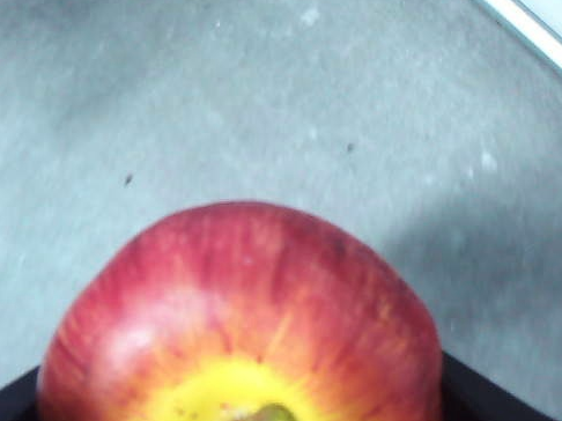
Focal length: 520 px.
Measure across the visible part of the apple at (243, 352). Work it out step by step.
True span ≈ 6.3 cm
Edges: (47, 352), (440, 352)
Apparent span = 440 − 47 = 393 px
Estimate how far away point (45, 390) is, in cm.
8.5
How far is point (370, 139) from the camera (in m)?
0.276
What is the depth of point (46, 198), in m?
0.294
